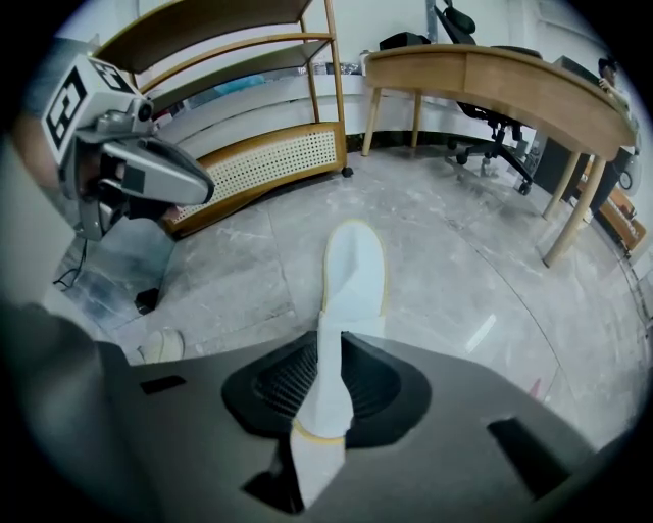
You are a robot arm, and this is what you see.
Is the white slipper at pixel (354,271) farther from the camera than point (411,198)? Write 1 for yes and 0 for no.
0
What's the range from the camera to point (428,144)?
0.872 metres
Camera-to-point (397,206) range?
0.390 metres
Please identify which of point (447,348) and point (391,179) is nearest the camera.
point (447,348)
